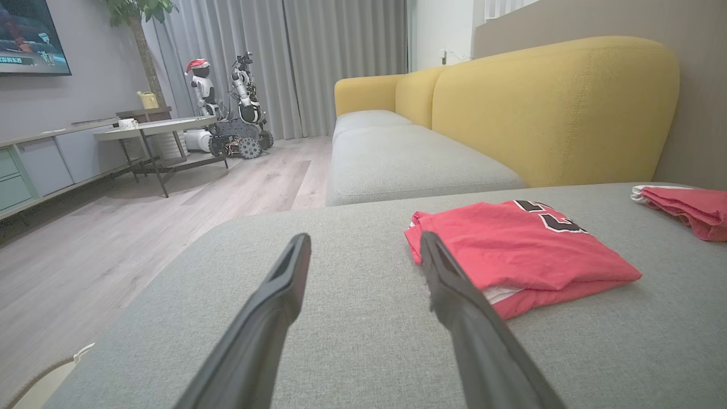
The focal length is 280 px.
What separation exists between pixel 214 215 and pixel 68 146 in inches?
45.83

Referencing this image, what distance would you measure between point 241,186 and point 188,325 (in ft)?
6.111

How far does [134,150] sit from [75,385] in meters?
2.693

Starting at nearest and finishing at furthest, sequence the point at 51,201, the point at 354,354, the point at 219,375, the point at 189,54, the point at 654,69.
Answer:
1. the point at 219,375
2. the point at 354,354
3. the point at 654,69
4. the point at 51,201
5. the point at 189,54

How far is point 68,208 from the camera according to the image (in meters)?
1.797

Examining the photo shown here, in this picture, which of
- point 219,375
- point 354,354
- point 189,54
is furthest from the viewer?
point 189,54

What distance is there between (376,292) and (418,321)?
0.058m

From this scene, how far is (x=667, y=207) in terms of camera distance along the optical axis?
408mm

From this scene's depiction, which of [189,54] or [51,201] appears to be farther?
[189,54]

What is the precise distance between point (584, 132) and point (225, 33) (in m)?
3.928

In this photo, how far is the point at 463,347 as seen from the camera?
7.1 cm

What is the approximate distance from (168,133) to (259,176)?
4.749 ft

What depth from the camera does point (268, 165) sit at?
2492 mm

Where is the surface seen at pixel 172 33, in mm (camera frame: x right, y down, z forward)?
(-2270, -2192, 3198)

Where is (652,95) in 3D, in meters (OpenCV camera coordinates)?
(0.700, -0.295, 0.634)

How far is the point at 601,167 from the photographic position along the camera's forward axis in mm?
707

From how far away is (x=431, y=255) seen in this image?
0.095 meters

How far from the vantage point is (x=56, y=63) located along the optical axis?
1.889m

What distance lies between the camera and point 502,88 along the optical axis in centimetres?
93.2

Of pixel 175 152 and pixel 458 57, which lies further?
pixel 175 152

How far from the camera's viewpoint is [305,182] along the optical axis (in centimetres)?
198.1

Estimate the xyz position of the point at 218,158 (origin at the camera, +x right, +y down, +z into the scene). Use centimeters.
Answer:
(-128.2, -51.9, 246.3)
